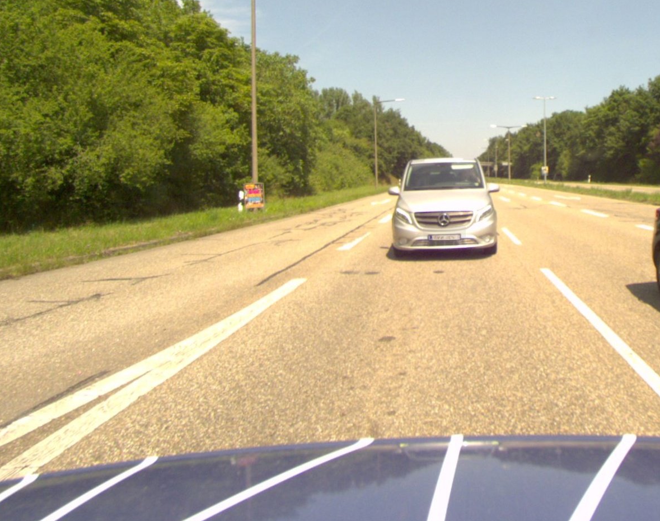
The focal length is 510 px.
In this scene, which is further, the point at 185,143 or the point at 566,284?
the point at 185,143

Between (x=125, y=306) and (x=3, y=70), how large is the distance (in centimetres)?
1118

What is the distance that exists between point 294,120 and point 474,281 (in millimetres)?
31125

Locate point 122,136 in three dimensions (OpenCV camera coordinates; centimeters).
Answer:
(-585, -379, 1682)

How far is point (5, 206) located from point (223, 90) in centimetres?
1138

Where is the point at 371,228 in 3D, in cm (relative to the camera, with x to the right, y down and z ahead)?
(140, -98, 1586)

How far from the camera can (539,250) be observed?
9.72 meters

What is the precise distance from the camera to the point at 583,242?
10.4 m

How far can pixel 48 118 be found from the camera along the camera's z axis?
1602 cm

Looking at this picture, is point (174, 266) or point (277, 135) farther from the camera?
point (277, 135)

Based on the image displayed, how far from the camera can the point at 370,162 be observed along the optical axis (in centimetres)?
7103

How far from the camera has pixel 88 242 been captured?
13.5 m

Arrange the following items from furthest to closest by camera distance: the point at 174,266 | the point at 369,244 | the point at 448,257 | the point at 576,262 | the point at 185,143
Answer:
the point at 185,143 → the point at 369,244 → the point at 174,266 → the point at 448,257 → the point at 576,262

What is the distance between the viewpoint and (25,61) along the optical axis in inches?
615

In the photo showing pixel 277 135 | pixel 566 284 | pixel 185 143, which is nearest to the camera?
pixel 566 284

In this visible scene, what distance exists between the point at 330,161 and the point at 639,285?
50898 mm

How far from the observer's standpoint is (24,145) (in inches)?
666

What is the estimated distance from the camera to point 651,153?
171ft

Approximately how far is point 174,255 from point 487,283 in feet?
24.3

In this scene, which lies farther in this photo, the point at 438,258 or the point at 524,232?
the point at 524,232

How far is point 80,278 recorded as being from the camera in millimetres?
10282

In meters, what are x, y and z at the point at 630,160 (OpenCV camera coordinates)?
(39.70, -12.57, 59.29)

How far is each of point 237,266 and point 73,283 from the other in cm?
248
